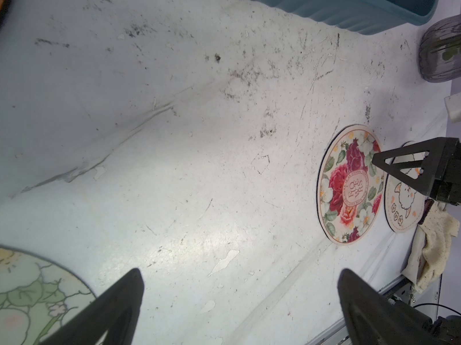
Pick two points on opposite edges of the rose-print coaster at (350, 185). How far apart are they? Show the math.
Real span ≈ 17.7 cm
Edge pixels: (341, 243), (359, 125)
Apparent span = √((359 − 341)² + (243 − 125)²) = 119 px
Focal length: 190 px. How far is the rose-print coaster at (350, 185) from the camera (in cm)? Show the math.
Depth = focal length × real span ÷ apparent span = 190 × 17.7 ÷ 119 = 28.3 cm
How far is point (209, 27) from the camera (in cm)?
17.7
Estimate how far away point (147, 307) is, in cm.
17.4
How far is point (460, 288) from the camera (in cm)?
52.6
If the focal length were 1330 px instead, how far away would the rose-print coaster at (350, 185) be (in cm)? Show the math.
Depth = focal length × real span ÷ apparent span = 1330 × 17.7 ÷ 119 = 197.8 cm
